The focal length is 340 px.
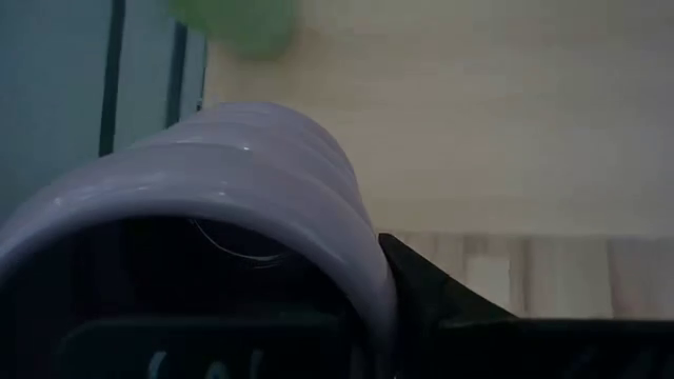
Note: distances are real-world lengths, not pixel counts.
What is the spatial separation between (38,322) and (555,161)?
25.4cm

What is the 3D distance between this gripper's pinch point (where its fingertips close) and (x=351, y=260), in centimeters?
3.8

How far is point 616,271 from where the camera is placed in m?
0.20

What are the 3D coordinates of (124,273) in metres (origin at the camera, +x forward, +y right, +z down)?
(0.106, -0.067, 0.025)

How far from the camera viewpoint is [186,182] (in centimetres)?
7.0

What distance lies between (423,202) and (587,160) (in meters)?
0.10

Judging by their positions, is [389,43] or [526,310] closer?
[526,310]

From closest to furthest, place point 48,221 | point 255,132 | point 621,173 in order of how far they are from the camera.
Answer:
point 48,221 < point 255,132 < point 621,173

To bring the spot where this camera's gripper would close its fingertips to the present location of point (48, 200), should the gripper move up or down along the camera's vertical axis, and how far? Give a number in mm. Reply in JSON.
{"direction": "up", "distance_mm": 18}

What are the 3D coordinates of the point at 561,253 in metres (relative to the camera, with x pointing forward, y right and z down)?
(0.210, 0.138, 0.037)

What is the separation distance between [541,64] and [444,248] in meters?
0.14

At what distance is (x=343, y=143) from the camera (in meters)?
0.24

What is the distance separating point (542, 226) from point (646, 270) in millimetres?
63

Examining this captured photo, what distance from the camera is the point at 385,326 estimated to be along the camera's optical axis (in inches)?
2.96

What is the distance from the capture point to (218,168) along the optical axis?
0.07 m

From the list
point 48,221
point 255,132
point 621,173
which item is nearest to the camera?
point 48,221

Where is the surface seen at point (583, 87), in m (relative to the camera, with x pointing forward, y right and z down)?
(0.217, 0.157, -0.068)

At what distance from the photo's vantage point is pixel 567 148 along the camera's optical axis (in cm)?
21.4

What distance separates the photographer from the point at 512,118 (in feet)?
0.73

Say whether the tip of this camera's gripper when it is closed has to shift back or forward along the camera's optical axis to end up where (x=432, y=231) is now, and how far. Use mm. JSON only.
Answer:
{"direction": "forward", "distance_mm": 113}

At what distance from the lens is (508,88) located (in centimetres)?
22.5

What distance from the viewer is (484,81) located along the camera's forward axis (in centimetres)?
22.8

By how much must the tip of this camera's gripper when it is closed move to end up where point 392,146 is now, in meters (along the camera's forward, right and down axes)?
(0.124, 0.026, -0.051)

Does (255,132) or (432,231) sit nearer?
(255,132)

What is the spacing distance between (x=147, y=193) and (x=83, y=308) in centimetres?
5.2

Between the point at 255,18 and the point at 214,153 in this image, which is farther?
the point at 255,18
